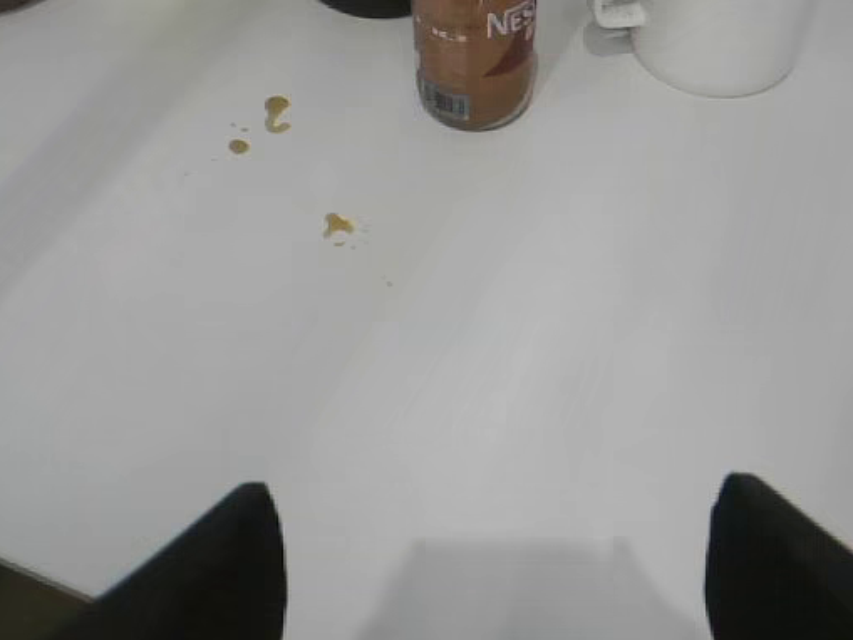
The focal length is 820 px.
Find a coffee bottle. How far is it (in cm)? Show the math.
Position in the image: (475, 42)
Edges: (418, 65), (535, 65)
Size in pixels = 535 - 418 = 117 px
True size: about 5.3 cm
Distance = focal length * true size / size in pixels = 820 * 5.3 / 117 = 37.1 cm
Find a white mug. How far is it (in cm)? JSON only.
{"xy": [719, 49], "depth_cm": 38.4}
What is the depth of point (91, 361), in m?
0.312
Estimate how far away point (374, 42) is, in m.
0.420
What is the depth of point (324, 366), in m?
0.313
